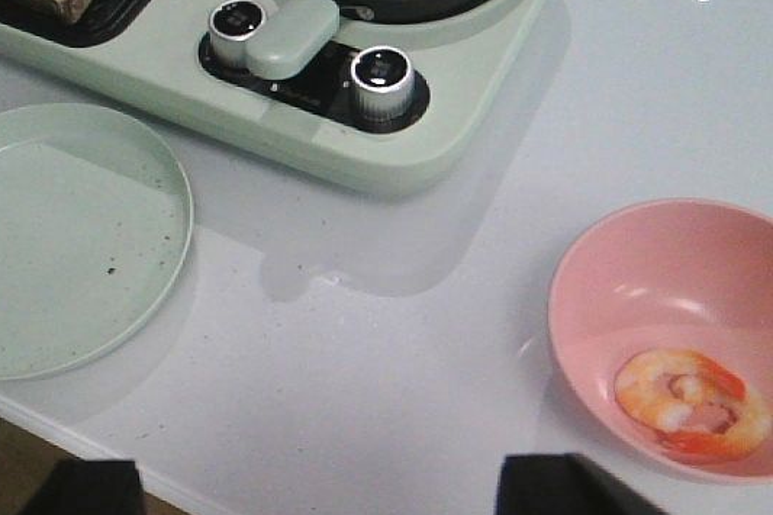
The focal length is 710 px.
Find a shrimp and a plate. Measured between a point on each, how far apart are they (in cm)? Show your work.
Shrimp: pixel (664, 383), depth ≈ 34.3 cm
Plate: pixel (29, 245), depth ≈ 41.8 cm
Gap across the image ≈ 34.0 cm
Depth gap = 41.8 - 34.3 = 7.5 cm
Straight-line distance = √(gap across the image² + depth gap²) = √(34.0² + 7.5²) = 34.8 cm
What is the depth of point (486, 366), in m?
0.370
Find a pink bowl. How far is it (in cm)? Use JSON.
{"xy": [675, 272], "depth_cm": 35.4}
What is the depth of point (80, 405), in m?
0.374
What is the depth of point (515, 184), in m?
0.420
